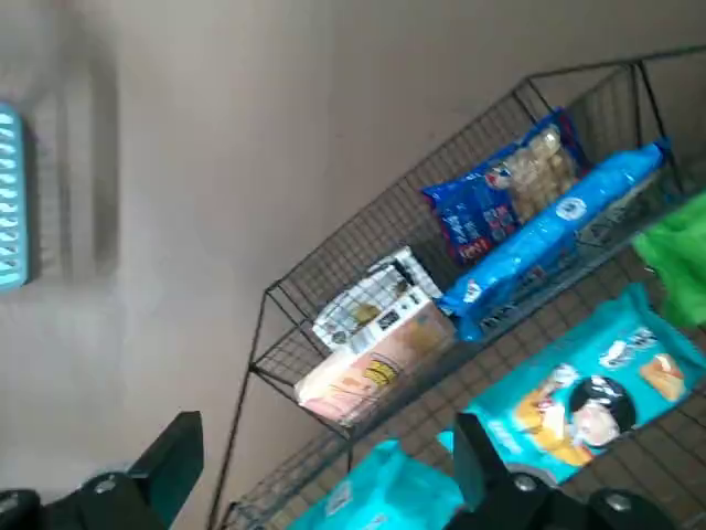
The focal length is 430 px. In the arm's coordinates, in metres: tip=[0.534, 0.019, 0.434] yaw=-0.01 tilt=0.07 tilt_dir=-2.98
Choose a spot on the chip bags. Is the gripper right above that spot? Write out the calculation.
Chip bags: at (585, 403)
Going straight down, the gripper lands at: (370, 268)
Error right in the image ≈ 0.111 m
Error up in the image ≈ -0.013 m
Image right, in the arm's axes = (cos(yaw), sin(yaw)) = (cos(-0.01), sin(-0.01)) = (1.000, -0.010)
Image up, in the arm's axes = (-sin(yaw), cos(yaw)) = (0.010, 1.000)
Move = error right * image right + error up * image up = 0.111 * (1.000, -0.010) + (-0.013) * (0.010, 1.000) = (0.111, -0.014) m
New position = tip + move = (0.534, 0.019) + (0.111, -0.014) = (0.645, 0.005) m
Length of the move = sqrt(0.111^2 + (-0.014)^2) = 0.112 m
Lined up (within 0.02 m)? 0.112 >= 0.02, so no
